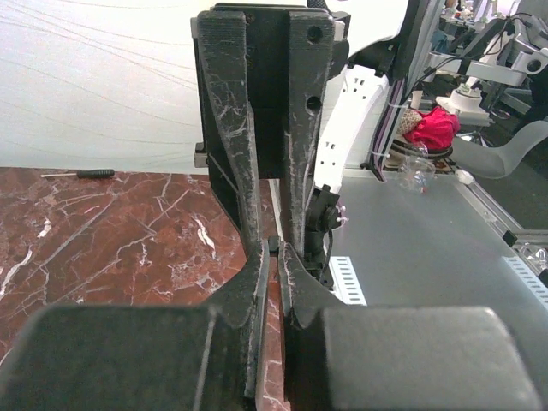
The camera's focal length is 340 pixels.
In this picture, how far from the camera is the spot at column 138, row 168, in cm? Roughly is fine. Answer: Roughly 82 centimeters from the viewpoint.
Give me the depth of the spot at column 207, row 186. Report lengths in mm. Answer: Estimated at 747 millimeters.
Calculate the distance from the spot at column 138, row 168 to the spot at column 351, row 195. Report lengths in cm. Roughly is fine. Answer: It comes to 52 centimeters.
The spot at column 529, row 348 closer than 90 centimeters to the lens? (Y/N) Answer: Y
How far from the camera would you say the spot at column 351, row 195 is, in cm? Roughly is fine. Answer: The camera is 78 centimeters from the spot at column 351, row 195.
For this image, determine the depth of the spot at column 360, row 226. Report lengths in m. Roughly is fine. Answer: I'd estimate 0.69 meters.
